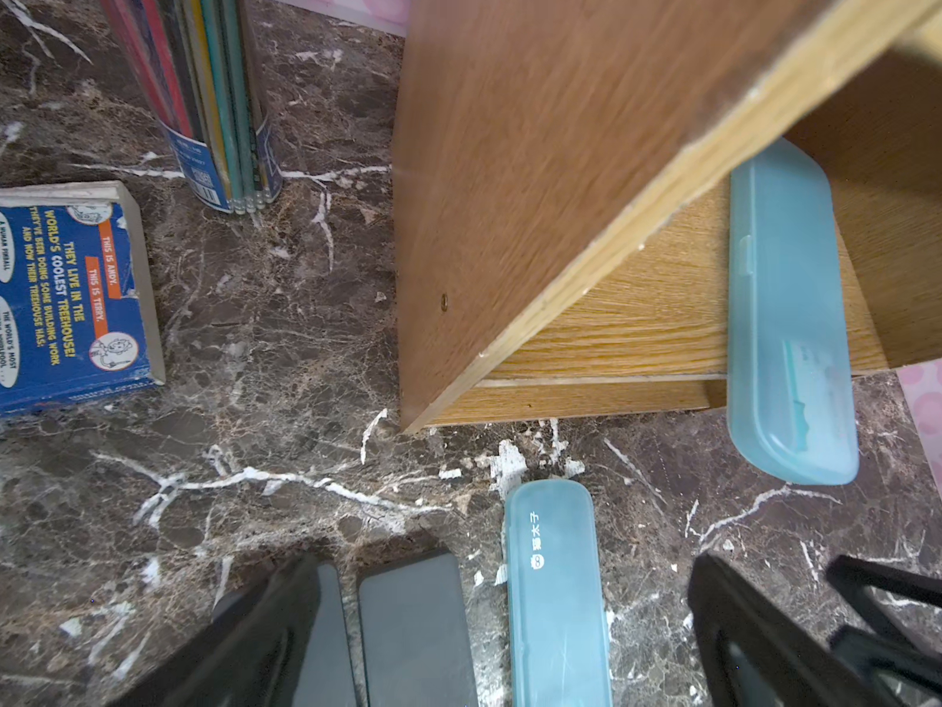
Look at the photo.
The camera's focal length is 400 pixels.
Please report the distance between the fingertips and the blue book at pixel (53, 322). I need it in meters. Just the number.
0.310

What is the distance between the camera and the blue lid at pixel (792, 423) (meters)? Just the number.
0.195

Tell me if the blue lid at pixel (792, 423) is further right than the fingers. Answer yes or no.
yes

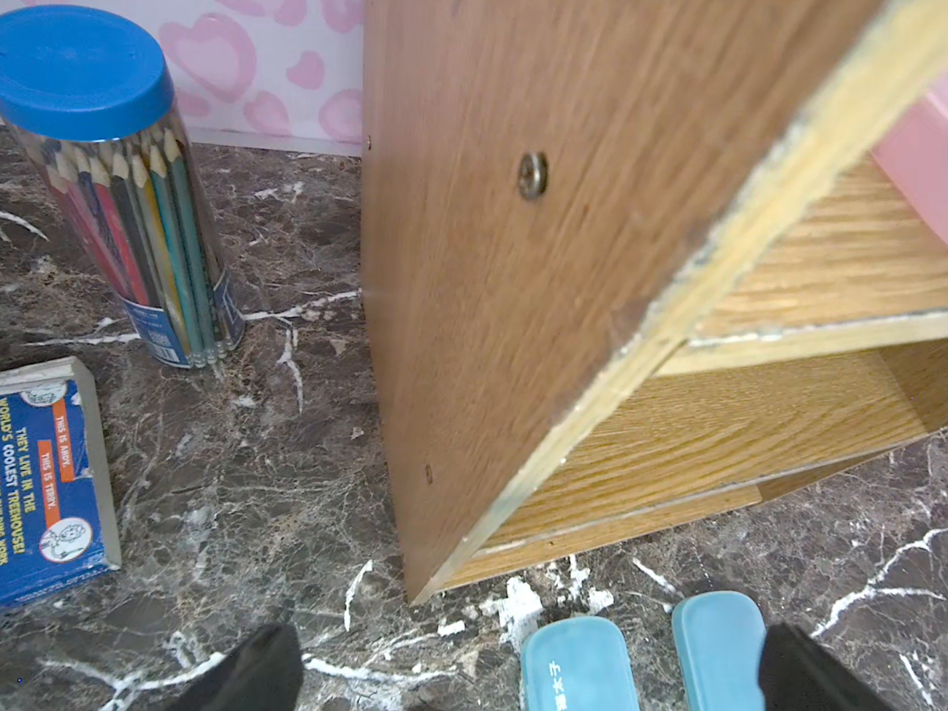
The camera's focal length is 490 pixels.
Please report the distance between the fingertips and the blue lid at pixel (69, 71). I need it in meters. Just the number.
0.281

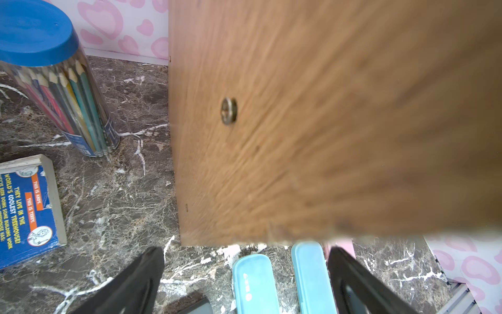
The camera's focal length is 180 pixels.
Please report the distance between the fingertips and the blue lid at pixel (39, 38). I need it in meters. Just the number.
0.242

